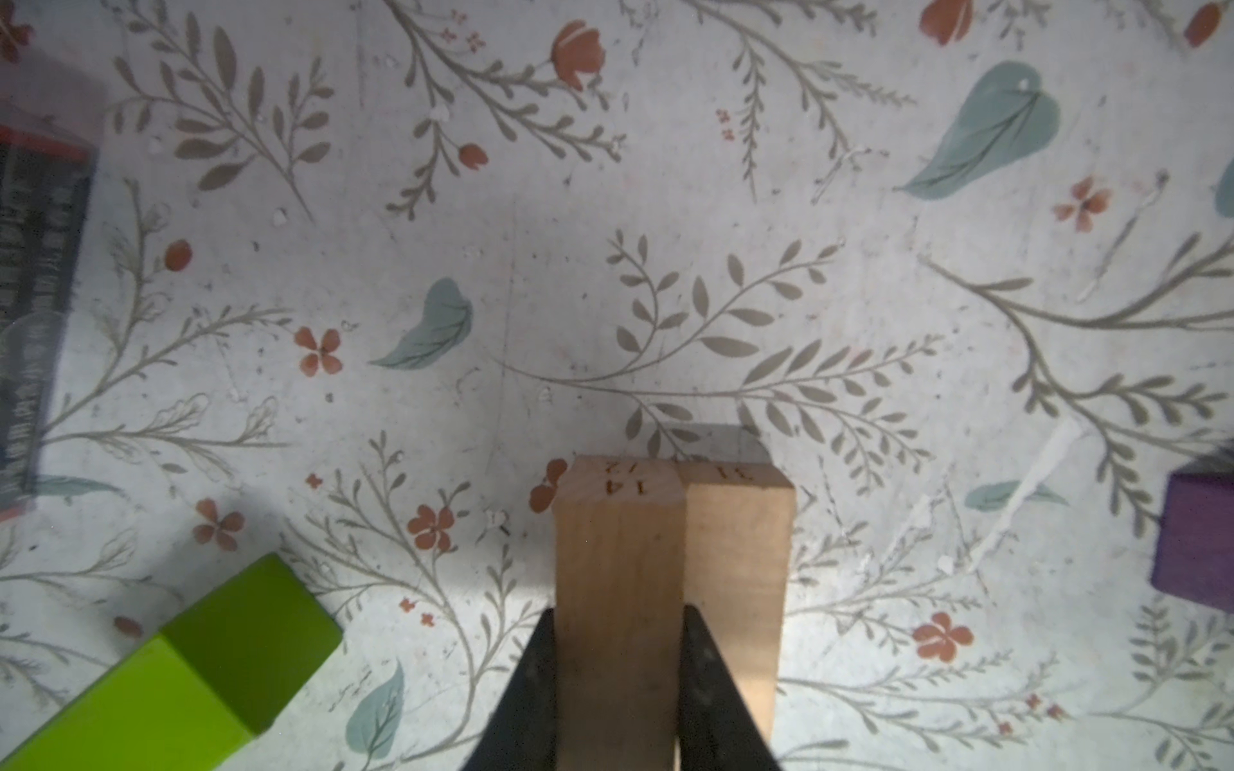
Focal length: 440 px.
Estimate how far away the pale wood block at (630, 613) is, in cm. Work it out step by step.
Real span ≈ 2.4 cm
Edge pixels: (555, 613), (682, 613)
Apparent span = 682 − 555 = 127 px
Depth = focal length × real span / apparent span = 440 × 2.4 / 127 = 8.3 cm
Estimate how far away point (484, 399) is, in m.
0.107
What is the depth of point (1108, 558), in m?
0.109
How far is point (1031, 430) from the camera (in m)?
0.104
